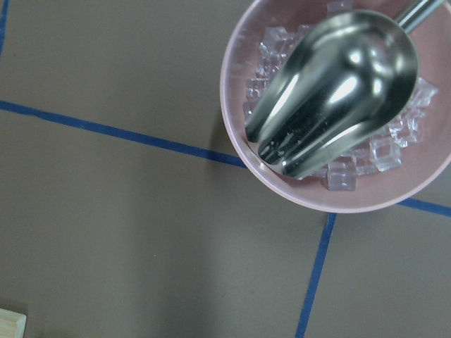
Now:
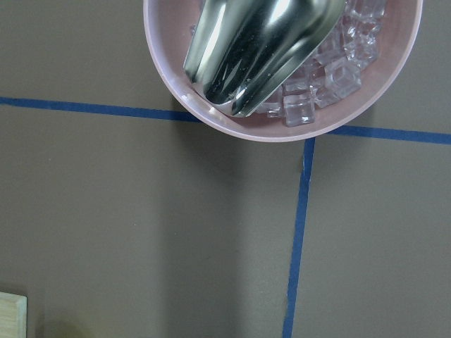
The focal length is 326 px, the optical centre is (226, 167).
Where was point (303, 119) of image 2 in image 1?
[344, 185]
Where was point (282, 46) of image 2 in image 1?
[340, 122]
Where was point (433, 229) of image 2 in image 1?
[432, 293]
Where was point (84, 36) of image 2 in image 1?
[131, 62]
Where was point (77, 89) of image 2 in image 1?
[115, 113]
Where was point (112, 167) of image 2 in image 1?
[140, 196]
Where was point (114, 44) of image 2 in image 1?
[161, 76]
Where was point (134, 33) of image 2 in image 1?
[182, 69]
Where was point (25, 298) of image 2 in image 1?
[24, 316]
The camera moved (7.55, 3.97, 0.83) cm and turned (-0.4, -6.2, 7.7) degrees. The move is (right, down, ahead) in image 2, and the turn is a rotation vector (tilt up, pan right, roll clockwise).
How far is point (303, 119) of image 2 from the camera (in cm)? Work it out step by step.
Match in image 1: (344, 185)
Lens distortion: small
With the camera's turn undone = (344, 185) rotated by (0.4, 6.2, -7.7) degrees = (387, 164)
Parallax in x = 387 - 303 = 84 px
Pixels from centre = 387 - 226 = 161 px
Depth = (focal length * move right - pixels from centre * move ahead) / parallax = (326 * 7.55 - 161 * 0.83) / 84 = (2461.3 - 133.63) / 84 = 2327.67 / 84 = 27.7 cm
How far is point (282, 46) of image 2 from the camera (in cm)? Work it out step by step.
Match in image 1: (340, 122)
Lens distortion: small
With the camera's turn undone = (340, 122) rotated by (0.4, 6.2, -7.7) degrees = (374, 100)
Parallax in x = 374 - 282 = 92 px
Pixels from centre = 374 - 226 = 148 px
Depth = (focal length * move right - pixels from centre * move ahead) / parallax = (326 * 7.55 - 148 * 0.83) / 92 = (2461.3 - 122.84) / 92 = 2338.46 / 92 = 25.4 cm
